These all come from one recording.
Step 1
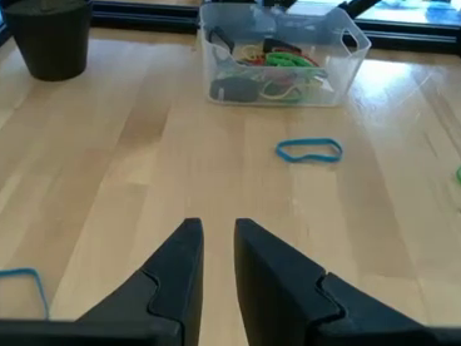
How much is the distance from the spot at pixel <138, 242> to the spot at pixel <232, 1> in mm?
443 millimetres

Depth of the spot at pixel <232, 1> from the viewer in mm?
634 millimetres

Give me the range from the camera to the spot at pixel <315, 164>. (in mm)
454 millimetres

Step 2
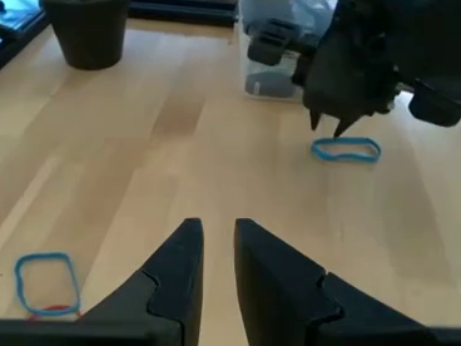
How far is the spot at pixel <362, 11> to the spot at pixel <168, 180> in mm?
220 millimetres

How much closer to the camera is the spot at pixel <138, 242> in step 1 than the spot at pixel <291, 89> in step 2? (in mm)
163 millimetres

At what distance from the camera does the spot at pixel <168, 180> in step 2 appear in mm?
400 millimetres

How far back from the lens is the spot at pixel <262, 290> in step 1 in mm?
81 millimetres

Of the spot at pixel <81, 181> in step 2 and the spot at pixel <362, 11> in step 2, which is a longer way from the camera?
The spot at pixel <81, 181> in step 2

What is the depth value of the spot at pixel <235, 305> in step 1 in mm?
318 millimetres

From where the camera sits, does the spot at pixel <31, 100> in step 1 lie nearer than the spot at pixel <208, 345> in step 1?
No

